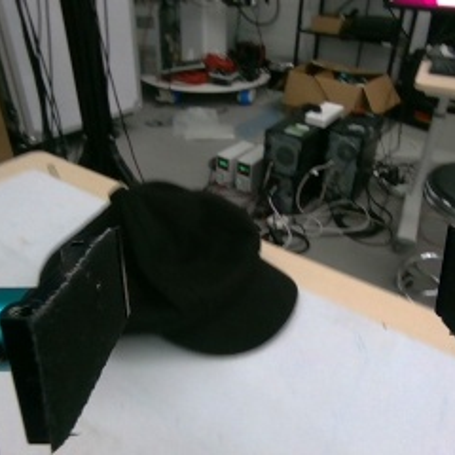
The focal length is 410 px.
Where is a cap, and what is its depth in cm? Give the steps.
Location: (203, 272)
Endpoints: (199, 189), (216, 353)
Apparent size = sqrt((216 - 199)^2 + (353 - 189)^2) = 165 px
Real size ≈ 16.8 cm
Depth = focal length * real size / apparent size = 410 * 16.8 / 165 = 41.7 cm
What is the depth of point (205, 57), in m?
2.959
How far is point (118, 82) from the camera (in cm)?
235.3
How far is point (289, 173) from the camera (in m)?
1.667
